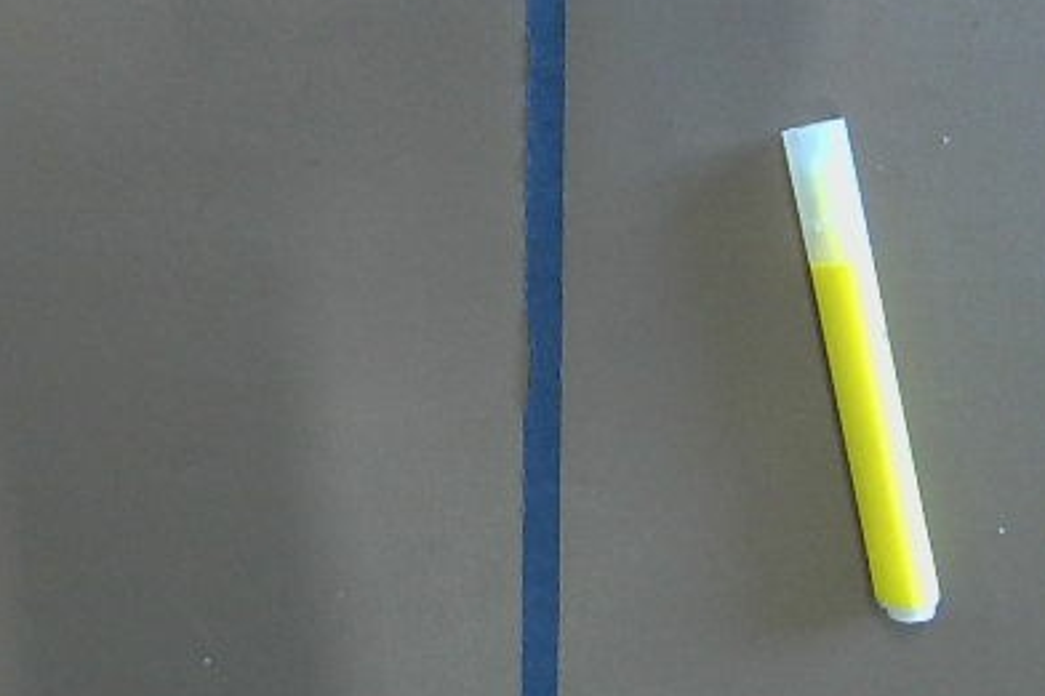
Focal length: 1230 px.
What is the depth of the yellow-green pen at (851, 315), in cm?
32.1
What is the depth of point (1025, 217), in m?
0.319
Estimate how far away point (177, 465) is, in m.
0.342
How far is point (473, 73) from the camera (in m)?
0.326
